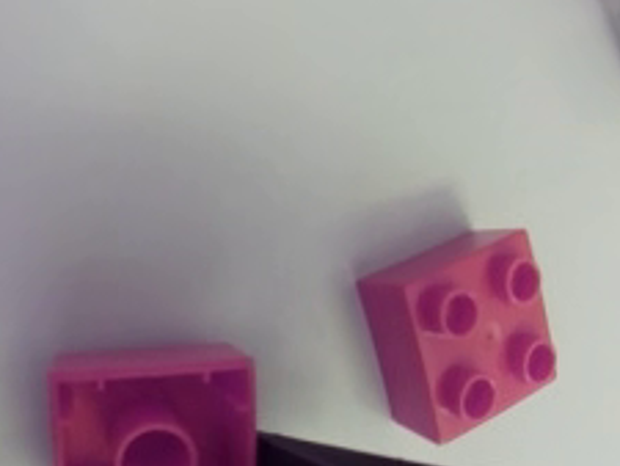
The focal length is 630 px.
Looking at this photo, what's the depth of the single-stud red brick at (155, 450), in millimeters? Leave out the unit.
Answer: 97
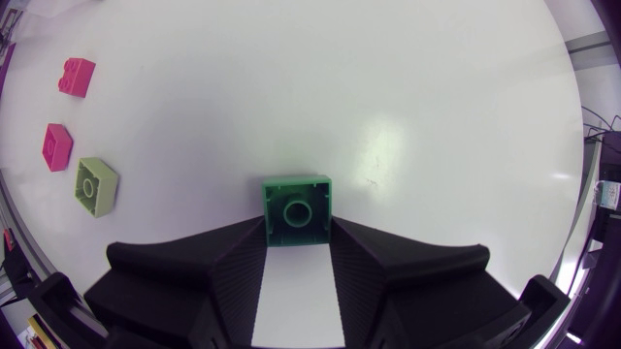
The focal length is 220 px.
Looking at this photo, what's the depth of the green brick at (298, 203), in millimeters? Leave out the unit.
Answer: 102
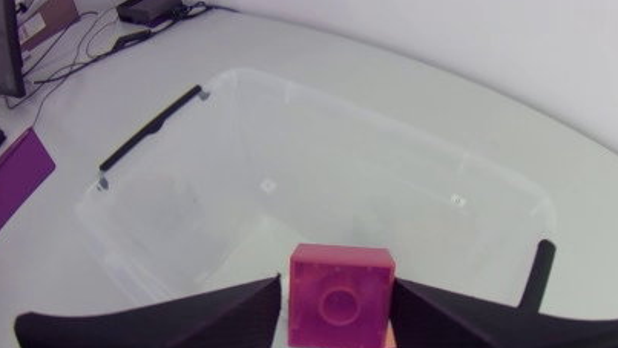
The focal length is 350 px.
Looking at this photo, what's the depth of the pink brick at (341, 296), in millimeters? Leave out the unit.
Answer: 122
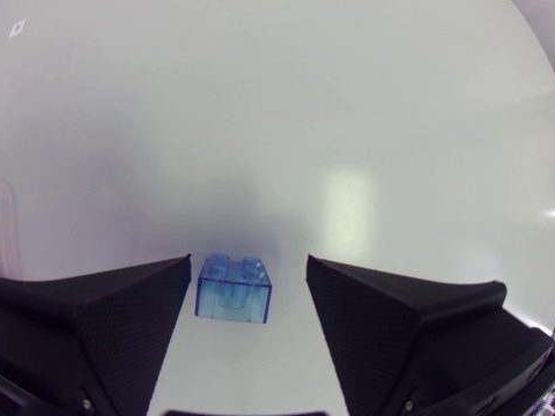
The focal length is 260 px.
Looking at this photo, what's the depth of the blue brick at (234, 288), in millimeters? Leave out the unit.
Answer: 101
